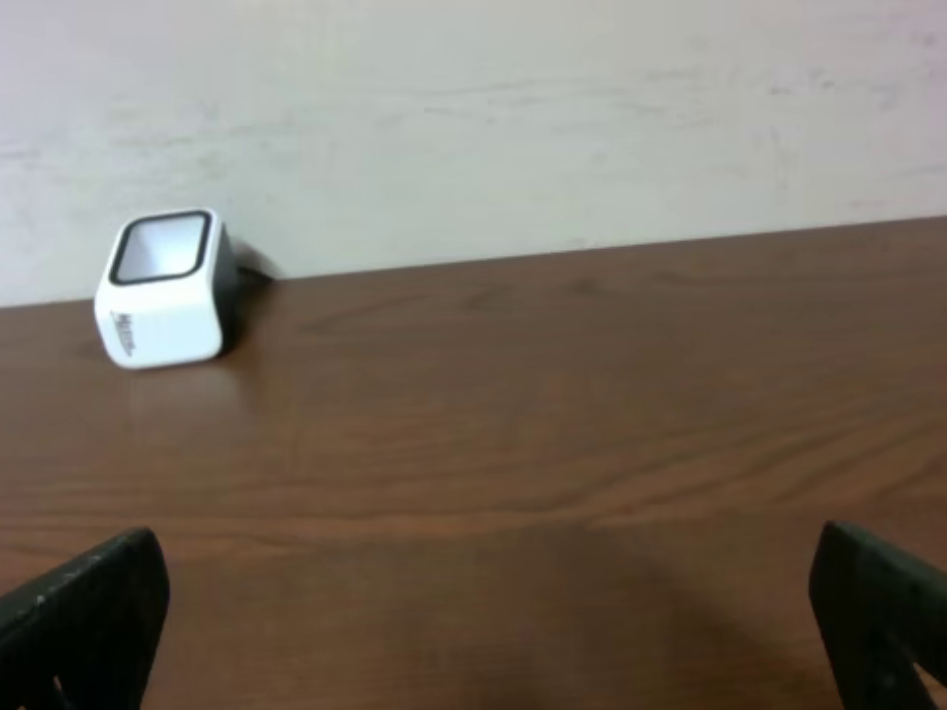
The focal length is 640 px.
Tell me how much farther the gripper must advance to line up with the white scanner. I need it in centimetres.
Approx. 36.2 cm.
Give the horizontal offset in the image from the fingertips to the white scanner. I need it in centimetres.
Something like 23.1 cm to the left.
